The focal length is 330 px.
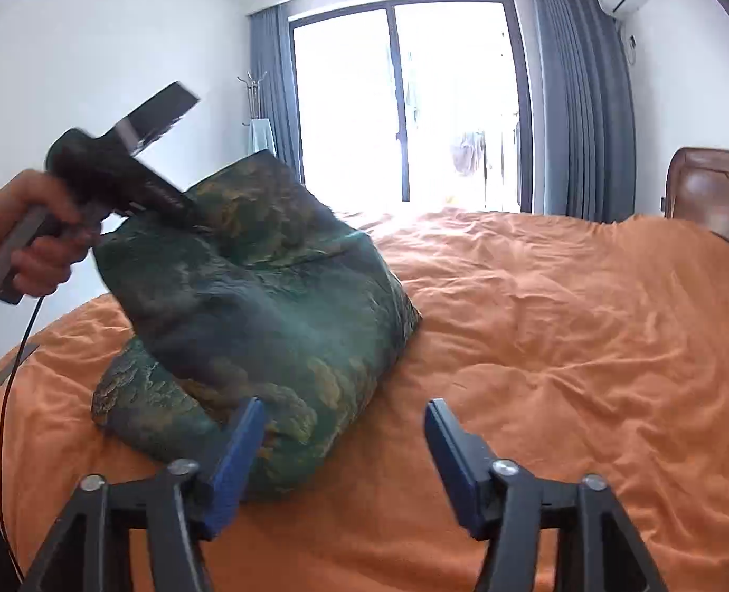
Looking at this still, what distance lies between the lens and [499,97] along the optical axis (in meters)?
2.040

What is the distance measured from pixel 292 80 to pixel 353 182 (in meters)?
1.057

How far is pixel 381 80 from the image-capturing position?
218.6 centimetres

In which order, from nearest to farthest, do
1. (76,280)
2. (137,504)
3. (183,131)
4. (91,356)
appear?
(137,504)
(91,356)
(76,280)
(183,131)

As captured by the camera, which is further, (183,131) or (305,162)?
(305,162)

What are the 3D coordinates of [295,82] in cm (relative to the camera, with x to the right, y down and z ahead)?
(-53.8, -179.4, 220.1)

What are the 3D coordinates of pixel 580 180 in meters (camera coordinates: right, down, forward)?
(1.481, -0.799, 1.724)

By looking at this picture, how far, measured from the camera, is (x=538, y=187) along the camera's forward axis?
78.26 inches

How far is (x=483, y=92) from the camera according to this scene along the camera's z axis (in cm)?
206.9

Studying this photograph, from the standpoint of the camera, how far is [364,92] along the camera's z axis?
89.13 inches

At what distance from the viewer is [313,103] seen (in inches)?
94.68

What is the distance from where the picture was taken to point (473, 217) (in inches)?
44.91

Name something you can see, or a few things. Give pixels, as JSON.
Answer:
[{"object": "orange bed", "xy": [560, 352]}, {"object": "green floral-print garment", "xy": [265, 315]}]

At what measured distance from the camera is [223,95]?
1.911 m

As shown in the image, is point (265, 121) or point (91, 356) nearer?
point (91, 356)

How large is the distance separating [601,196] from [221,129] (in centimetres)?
276.1

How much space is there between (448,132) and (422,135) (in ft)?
0.752

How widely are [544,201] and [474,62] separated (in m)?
1.244
